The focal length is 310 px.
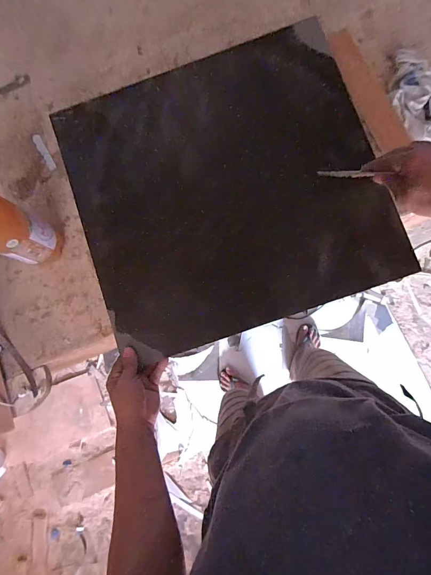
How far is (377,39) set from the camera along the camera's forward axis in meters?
0.625

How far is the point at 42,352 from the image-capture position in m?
0.623

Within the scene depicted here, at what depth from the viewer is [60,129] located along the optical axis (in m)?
0.594

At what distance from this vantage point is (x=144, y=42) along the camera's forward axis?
0.675 metres

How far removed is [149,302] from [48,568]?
54.21 inches

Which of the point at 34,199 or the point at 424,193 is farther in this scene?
the point at 34,199

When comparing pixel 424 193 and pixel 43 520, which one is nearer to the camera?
pixel 424 193

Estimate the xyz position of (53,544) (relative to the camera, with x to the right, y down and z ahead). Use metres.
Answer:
(-0.649, 1.040, 1.248)

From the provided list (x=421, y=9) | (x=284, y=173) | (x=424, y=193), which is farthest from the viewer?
(x=421, y=9)

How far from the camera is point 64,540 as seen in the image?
4.125ft

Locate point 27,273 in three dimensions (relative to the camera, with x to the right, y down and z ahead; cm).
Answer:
(-37.2, -2.5, 64.0)

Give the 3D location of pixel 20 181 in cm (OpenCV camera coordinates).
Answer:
(-39.2, -21.2, 65.5)

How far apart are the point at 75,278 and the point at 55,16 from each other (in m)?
0.569

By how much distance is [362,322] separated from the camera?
4.190 ft

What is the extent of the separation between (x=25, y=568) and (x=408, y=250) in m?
1.744

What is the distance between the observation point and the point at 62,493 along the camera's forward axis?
1292 mm

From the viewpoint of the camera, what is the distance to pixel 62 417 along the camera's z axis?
133.7 cm

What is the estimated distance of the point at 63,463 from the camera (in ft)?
4.318

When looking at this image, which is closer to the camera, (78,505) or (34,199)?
(34,199)

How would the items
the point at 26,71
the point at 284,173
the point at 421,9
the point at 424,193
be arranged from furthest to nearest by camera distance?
1. the point at 26,71
2. the point at 421,9
3. the point at 284,173
4. the point at 424,193

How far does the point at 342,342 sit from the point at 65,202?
111.4 cm

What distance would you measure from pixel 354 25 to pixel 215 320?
65.2cm

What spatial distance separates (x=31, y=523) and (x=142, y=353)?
4.201 ft
